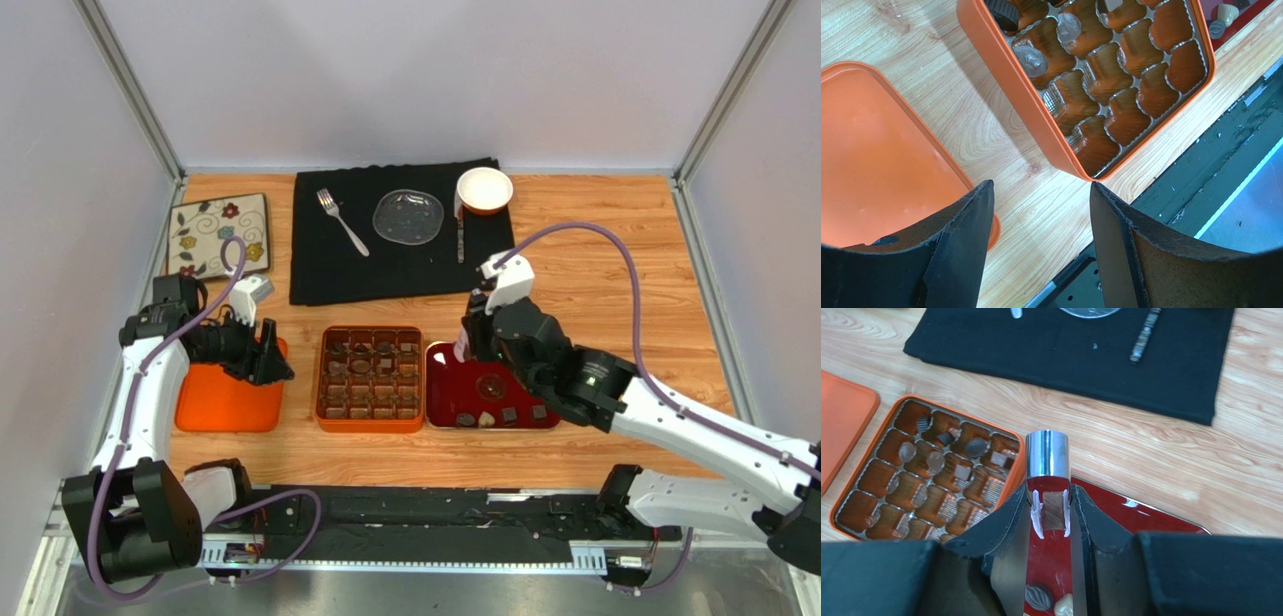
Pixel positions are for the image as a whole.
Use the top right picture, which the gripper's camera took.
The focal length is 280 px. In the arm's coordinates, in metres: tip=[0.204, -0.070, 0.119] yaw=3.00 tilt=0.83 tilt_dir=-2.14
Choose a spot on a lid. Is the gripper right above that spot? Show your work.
Lid: pixel (846, 152)
Where the gripper would land: (989, 159)
Error right in the picture ≈ -0.107 m
Error up in the picture ≈ 0.011 m
Picture right, in the arm's axes = (cos(yaw), sin(yaw)) = (cos(3.00), sin(3.00)) = (-0.990, 0.141)
Picture up, in the arm's axes = (-sin(yaw), cos(yaw)) = (-0.141, -0.990)
Move = error right · picture right + error up · picture up = -0.107 · (-0.990, 0.141) + 0.011 · (-0.141, -0.990) = (0.104, -0.026) m
Goal = tip + move = (0.204, -0.070) + (0.104, -0.026) = (0.308, -0.096) m
Length of the move = √(0.104² + (-0.026)²) = 0.107 m
Lined up (within 0.02 m)? 0.107 ≥ 0.02, so no
